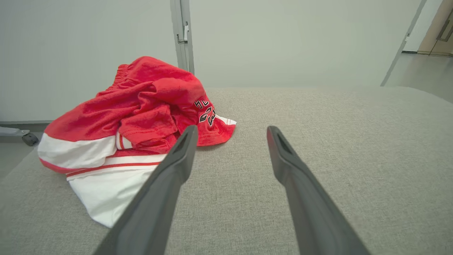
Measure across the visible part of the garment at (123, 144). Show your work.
Real size ≈ 20.1 cm
Opposite edges: (71, 188), (200, 81)
Apparent size = √((200 − 71)² + (188 − 81)²) = 168 px
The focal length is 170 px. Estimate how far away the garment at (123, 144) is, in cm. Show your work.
Depth = focal length × real size ÷ apparent size = 170 × 20.1 ÷ 168 = 20.3 cm
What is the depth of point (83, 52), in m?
0.626
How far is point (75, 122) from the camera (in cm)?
18.1
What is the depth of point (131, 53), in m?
0.646
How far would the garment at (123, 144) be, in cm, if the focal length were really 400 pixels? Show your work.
Depth = focal length × real size ÷ apparent size = 400 × 20.1 ÷ 168 = 47.9 cm
